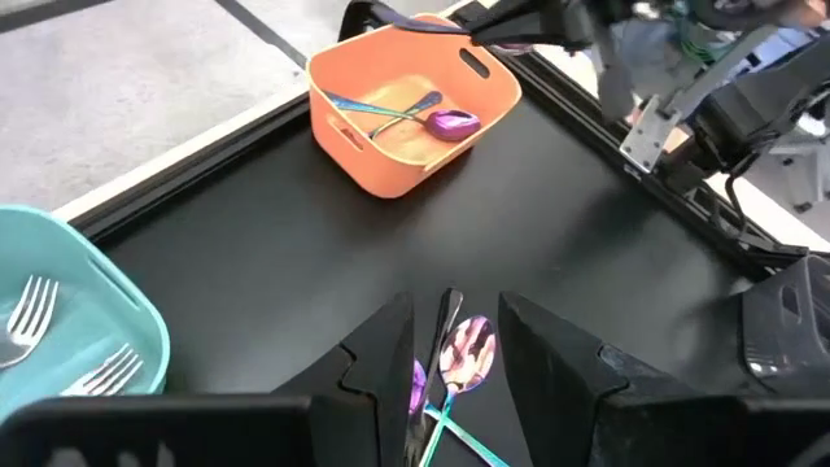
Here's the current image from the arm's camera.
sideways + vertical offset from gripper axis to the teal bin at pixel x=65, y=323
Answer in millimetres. You'd move 249 mm to the left and 94 mm down.
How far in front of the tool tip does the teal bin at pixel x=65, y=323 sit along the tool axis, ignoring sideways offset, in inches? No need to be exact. The teal bin at pixel x=65, y=323: 6 in.
